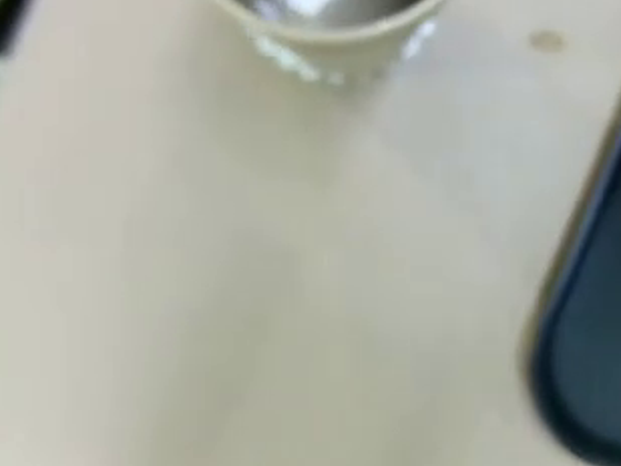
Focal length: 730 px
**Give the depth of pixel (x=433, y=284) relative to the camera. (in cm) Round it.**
34

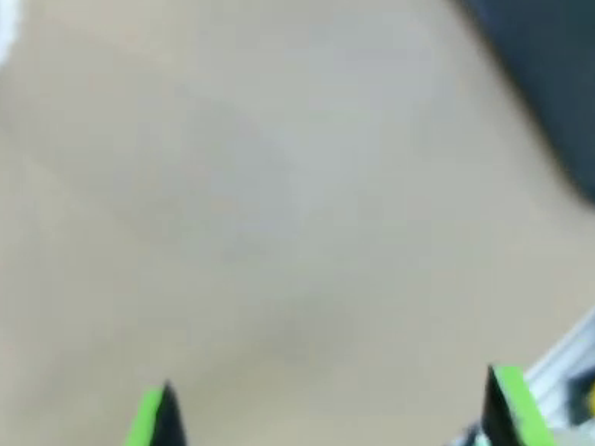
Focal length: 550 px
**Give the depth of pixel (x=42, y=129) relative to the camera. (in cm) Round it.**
30

